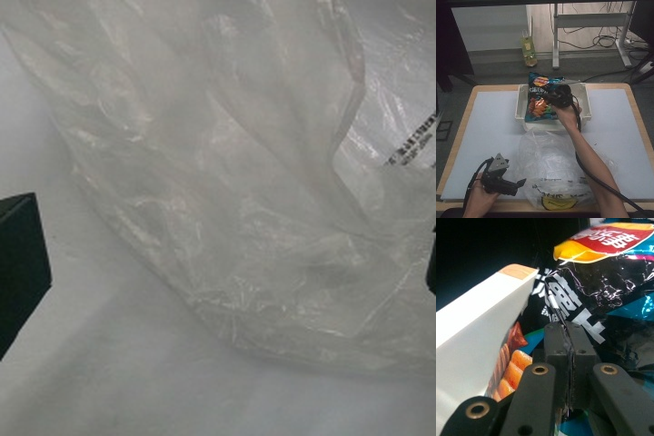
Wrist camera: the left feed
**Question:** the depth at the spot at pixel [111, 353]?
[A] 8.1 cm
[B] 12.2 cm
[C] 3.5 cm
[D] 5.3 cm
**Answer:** [B] 12.2 cm

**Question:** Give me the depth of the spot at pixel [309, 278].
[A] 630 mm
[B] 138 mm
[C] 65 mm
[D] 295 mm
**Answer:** [B] 138 mm

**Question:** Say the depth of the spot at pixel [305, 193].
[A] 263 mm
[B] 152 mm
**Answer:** [B] 152 mm

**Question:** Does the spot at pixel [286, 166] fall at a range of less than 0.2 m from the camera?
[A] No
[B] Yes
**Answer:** [B] Yes

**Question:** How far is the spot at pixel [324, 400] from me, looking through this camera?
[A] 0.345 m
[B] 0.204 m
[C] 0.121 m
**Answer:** [C] 0.121 m

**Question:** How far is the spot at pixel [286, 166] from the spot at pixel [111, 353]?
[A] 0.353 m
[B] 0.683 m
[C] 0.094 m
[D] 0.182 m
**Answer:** [C] 0.094 m

